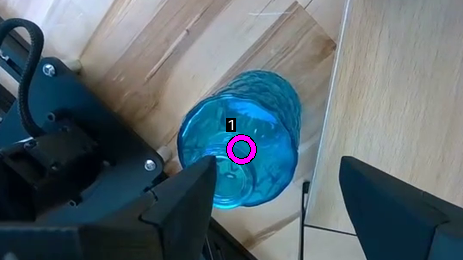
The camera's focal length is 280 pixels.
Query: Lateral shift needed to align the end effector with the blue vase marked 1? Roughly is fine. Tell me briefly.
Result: 17 millimetres left, more or less.
